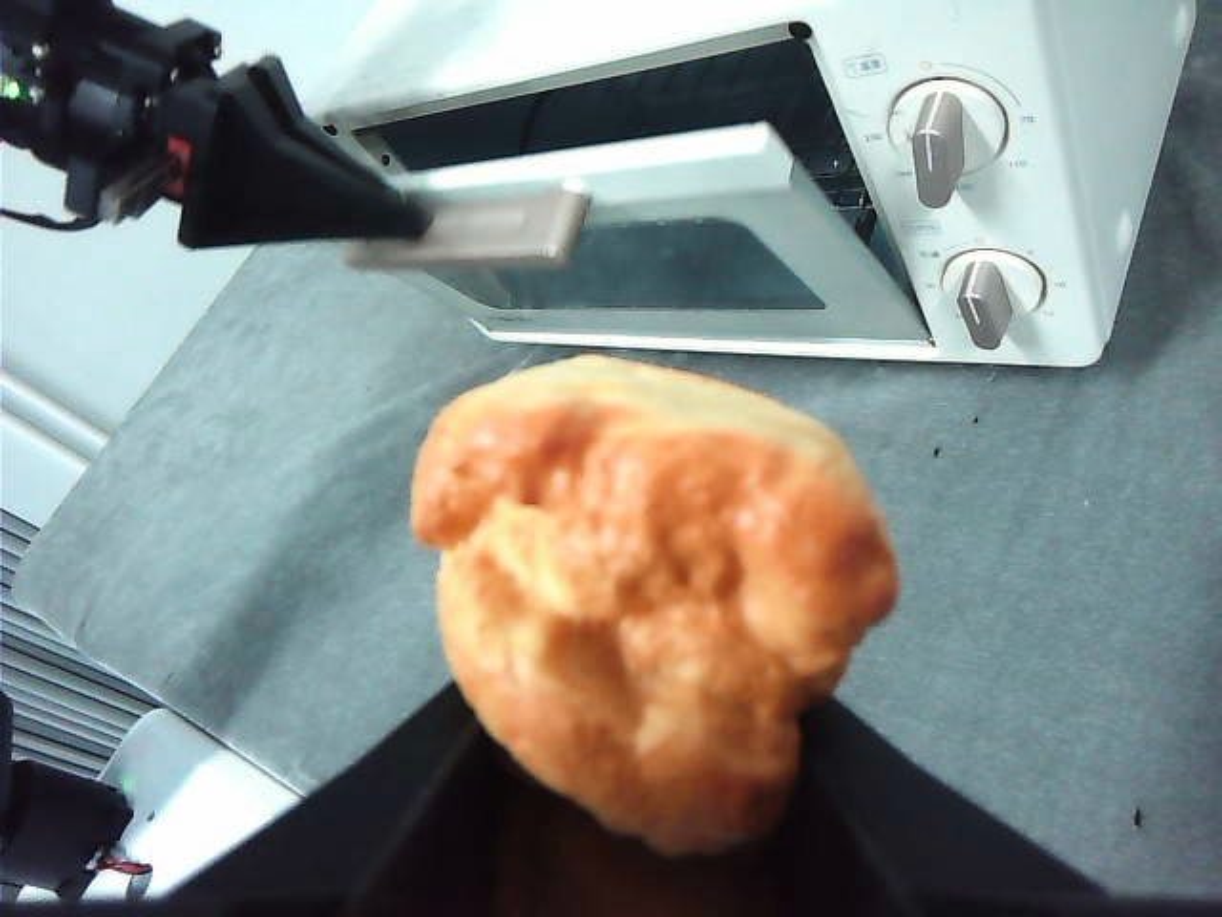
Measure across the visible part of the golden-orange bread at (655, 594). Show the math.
Physical size: about 4.8 cm
Edge pixels: (416, 468), (832, 687)
Size in pixels = sqrt((832 - 416)^2 + (687 - 468)^2) = 470 px
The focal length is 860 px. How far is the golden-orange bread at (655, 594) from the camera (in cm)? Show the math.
Distance = focal length * physical size / size in pixels = 860 * 4.8 / 470 = 8.8 cm
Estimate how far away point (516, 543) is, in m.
0.084
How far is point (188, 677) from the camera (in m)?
0.575
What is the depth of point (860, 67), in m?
0.269
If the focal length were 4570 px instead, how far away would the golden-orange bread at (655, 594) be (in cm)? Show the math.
Distance = focal length * physical size / size in pixels = 4570 * 4.8 / 470 = 46.7 cm
